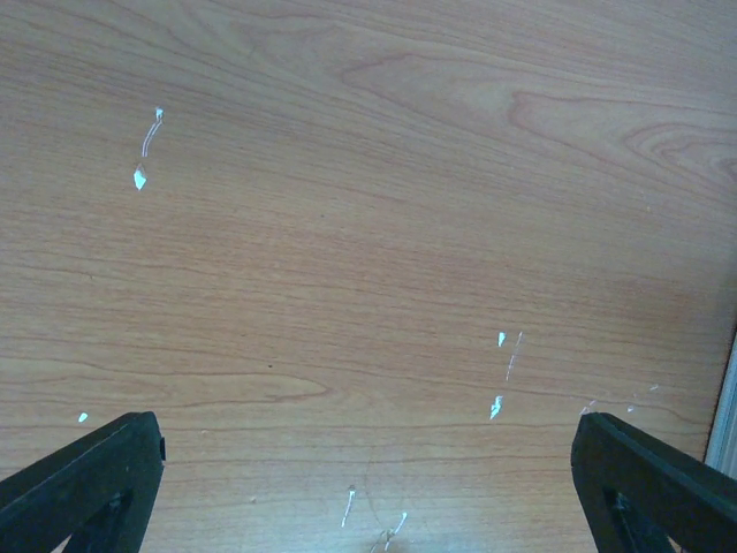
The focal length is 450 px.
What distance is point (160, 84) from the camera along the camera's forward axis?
211 millimetres

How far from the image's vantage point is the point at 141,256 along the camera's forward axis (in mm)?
203

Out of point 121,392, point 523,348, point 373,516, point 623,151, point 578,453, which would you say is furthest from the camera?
point 623,151

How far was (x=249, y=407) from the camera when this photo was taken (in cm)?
21.3

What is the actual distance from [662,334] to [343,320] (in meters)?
0.224

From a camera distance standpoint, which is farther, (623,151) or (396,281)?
(623,151)

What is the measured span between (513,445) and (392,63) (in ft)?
0.745

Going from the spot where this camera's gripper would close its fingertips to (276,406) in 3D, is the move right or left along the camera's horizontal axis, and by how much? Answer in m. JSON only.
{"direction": "left", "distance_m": 0.043}

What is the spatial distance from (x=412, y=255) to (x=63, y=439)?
183 millimetres

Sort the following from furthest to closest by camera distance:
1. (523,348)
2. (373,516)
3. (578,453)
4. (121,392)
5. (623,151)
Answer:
(623,151) → (523,348) → (373,516) → (121,392) → (578,453)

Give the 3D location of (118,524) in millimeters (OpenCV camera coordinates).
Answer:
(-44, 44, 80)

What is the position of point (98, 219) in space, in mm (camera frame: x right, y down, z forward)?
(-118, -26, 199)

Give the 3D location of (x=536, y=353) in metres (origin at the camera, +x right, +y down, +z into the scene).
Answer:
(0.102, 0.044, 0.267)

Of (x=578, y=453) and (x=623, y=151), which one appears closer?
(x=578, y=453)

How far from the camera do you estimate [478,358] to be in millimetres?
255

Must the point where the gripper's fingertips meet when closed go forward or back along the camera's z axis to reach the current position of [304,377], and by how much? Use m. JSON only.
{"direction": "forward", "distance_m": 0.127}

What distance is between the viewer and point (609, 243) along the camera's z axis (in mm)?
292

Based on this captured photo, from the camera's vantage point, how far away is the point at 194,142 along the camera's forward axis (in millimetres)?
214

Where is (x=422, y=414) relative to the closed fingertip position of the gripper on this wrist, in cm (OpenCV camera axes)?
(3.0, 3.8, 14.6)

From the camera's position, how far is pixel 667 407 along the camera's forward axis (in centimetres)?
29.7

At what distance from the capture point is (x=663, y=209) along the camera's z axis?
310mm

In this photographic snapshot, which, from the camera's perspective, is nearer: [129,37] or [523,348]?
[129,37]

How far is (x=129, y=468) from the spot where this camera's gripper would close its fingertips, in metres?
0.046

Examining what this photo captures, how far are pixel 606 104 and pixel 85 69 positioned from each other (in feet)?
1.005

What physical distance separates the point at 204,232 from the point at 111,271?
1.72 inches

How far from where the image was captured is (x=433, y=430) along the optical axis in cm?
24.2

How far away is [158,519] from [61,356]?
0.271ft
